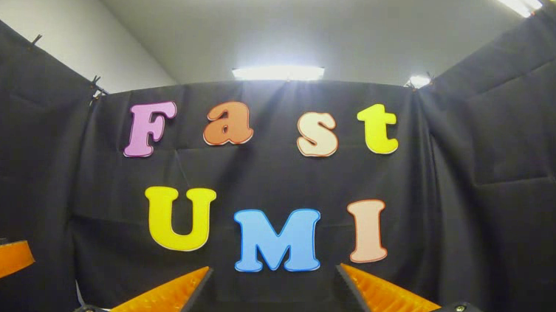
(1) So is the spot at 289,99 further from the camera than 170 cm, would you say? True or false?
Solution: False
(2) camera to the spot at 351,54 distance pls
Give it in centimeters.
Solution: About 239.2 cm
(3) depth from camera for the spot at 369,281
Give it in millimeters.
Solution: About 113 mm
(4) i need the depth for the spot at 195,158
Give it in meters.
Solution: About 0.965 m
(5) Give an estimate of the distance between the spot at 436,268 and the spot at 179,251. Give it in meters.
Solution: About 1.077 m
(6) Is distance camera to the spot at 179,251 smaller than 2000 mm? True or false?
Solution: True
